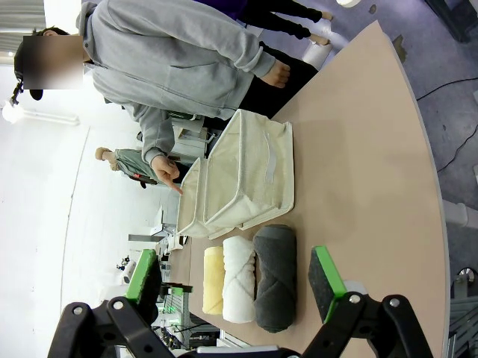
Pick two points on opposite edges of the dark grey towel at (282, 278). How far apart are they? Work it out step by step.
True span ≈ 6.8 cm
Edge pixels: (261, 278), (296, 278)
Span in the image = 296 - 261 = 35 px
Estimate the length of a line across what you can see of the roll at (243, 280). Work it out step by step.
True span ≈ 7.4 cm
Edge pixels: (224, 280), (255, 280)
Span in the image = 255 - 224 = 31 px
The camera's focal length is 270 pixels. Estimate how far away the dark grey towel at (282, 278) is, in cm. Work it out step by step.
Depth = focal length * true span / span in the image = 270 * 6.8 / 35 = 52.5 cm
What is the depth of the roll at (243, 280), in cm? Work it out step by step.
Depth = focal length * true span / span in the image = 270 * 7.4 / 31 = 64.5 cm
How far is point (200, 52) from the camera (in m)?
0.683
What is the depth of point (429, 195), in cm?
28.2
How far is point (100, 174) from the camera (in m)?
5.521
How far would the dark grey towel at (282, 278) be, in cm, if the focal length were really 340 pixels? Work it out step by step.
Depth = focal length * true span / span in the image = 340 * 6.8 / 35 = 66.1 cm
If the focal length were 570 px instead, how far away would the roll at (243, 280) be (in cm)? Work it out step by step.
Depth = focal length * true span / span in the image = 570 * 7.4 / 31 = 136.1 cm
